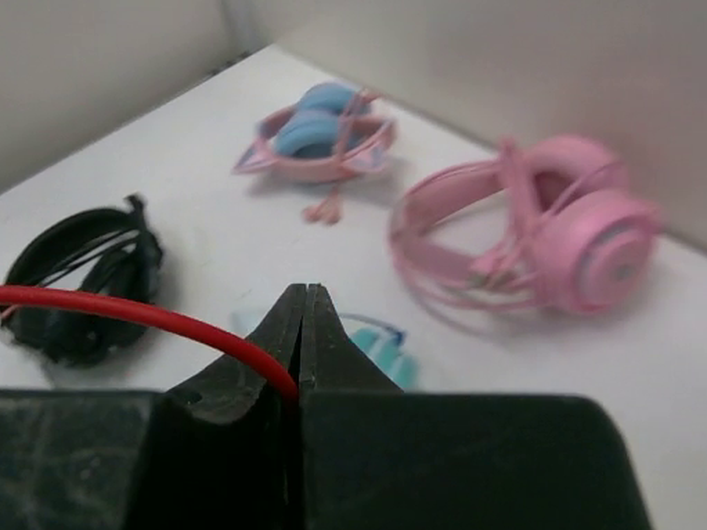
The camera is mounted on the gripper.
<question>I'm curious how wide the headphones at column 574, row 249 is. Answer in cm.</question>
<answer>I'd put it at 14 cm.</answer>
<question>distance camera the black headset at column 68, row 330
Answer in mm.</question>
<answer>450 mm or so.</answer>
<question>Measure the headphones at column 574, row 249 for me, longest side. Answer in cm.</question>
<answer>Roughly 22 cm.</answer>
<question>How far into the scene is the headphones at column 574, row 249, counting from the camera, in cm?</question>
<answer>Around 41 cm.</answer>
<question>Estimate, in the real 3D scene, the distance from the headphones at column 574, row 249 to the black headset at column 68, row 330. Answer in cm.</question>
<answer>It comes to 41 cm.</answer>
